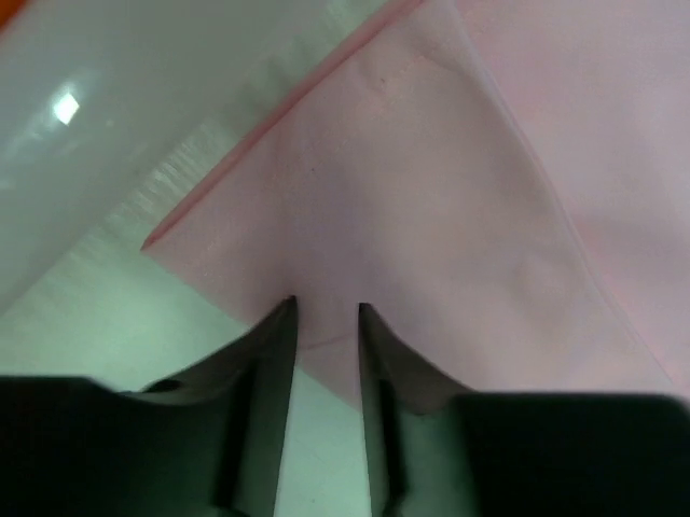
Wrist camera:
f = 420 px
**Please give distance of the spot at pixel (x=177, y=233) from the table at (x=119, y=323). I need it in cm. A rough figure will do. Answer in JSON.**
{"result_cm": 4}

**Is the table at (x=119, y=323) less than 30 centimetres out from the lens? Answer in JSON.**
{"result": true}

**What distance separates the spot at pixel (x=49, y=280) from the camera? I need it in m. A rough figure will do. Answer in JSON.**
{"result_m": 0.14}

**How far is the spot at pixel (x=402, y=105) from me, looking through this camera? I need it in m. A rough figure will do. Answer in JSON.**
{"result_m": 0.14}

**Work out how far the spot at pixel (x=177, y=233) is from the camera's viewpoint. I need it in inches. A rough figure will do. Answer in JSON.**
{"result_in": 6}

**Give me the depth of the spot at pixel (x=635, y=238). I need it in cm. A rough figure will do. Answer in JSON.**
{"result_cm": 19}

